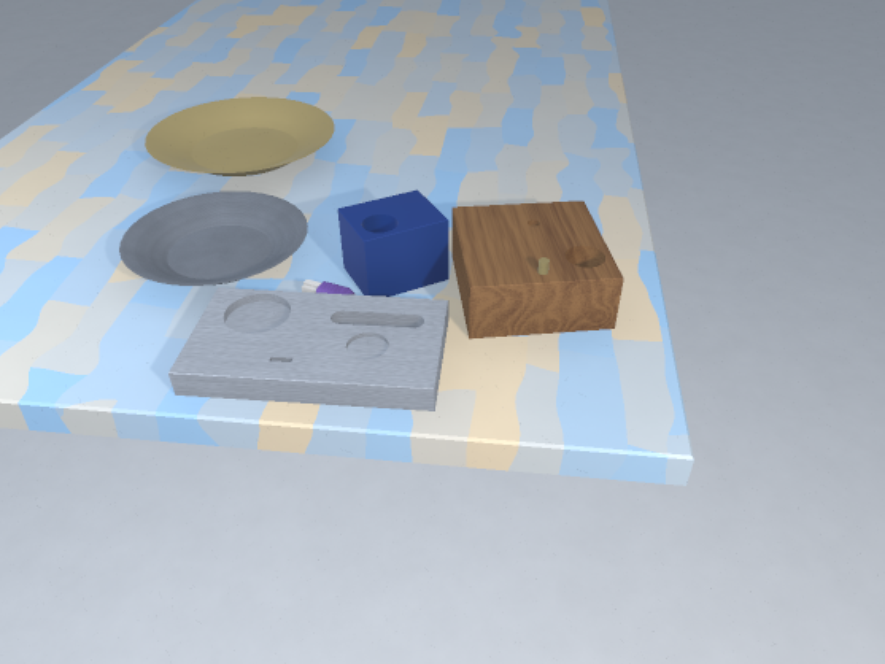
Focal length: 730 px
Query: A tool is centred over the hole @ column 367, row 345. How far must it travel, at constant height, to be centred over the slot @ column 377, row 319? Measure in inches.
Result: 1.2
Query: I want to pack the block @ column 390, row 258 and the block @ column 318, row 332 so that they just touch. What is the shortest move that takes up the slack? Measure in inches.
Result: 0.7
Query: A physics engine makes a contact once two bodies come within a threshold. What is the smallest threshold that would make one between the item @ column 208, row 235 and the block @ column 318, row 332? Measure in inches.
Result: 0.2
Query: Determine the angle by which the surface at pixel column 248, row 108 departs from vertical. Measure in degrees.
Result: 62
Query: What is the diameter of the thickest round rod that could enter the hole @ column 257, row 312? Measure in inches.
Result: 2.0
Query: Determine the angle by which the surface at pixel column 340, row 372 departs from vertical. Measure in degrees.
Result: 90
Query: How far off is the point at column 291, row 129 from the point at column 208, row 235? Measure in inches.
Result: 9.3
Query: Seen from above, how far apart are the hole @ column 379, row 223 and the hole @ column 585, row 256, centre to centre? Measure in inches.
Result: 6.5
